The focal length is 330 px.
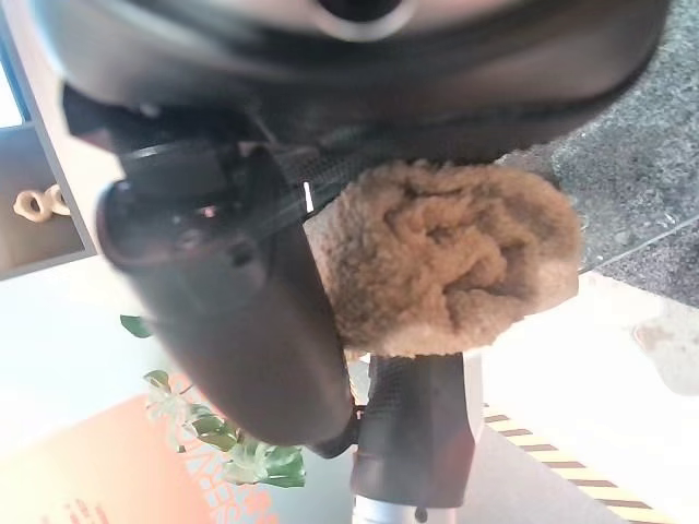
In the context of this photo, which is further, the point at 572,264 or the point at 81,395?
the point at 81,395

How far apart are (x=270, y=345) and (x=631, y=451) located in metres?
0.759

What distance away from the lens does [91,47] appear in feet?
0.121

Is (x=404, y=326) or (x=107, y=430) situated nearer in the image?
(x=404, y=326)

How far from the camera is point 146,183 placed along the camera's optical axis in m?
0.053

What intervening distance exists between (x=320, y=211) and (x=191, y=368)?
57 millimetres

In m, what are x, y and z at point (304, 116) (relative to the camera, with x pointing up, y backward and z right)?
(0.024, -0.049, -0.007)

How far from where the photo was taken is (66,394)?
1.187 m

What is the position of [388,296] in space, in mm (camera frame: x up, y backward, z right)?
(-7, -100, 12)

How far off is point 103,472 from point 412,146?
1.644m

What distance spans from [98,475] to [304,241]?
1.627 metres

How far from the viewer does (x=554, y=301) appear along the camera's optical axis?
107 millimetres

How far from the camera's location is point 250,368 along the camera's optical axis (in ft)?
0.238

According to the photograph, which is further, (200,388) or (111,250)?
(200,388)

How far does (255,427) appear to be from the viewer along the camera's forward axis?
92mm

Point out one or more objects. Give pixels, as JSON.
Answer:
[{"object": "cloth", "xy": [447, 255]}]

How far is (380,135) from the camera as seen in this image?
0.181 feet

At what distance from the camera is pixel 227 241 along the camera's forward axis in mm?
54
